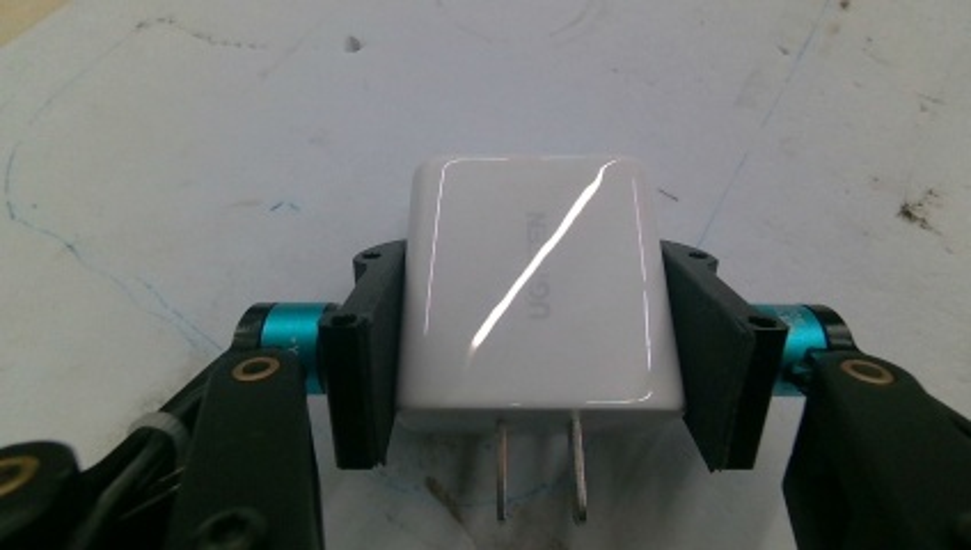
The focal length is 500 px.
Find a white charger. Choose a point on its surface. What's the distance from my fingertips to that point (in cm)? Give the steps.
Where the fingertips would meet: at (528, 308), depth: about 11.4 cm
White charger: at (537, 333), depth: about 8.1 cm
Forward = object depth - fingertip depth = 8.1 - 11.4 = -3.3 cm
Right of the fingertips: about -0.1 cm
Down from the fingertips: about 0.2 cm
Distance = sqrt(forward^2 + right^2 + down^2) = sqrt((-3.3)^2 + (-0.1)^2 + 0.2^2) = 3.3 cm
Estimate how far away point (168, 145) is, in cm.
13.4
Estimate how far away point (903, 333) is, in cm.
10.7
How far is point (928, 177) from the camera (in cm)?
12.4
